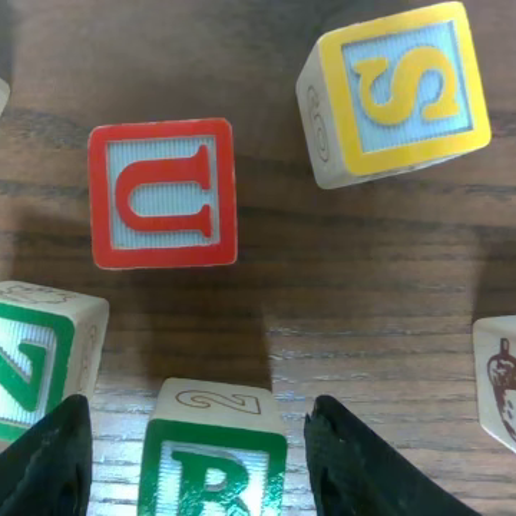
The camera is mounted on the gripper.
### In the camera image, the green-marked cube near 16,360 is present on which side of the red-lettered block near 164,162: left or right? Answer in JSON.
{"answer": "left"}

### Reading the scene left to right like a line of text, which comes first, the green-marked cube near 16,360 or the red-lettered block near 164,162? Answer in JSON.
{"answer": "the green-marked cube"}

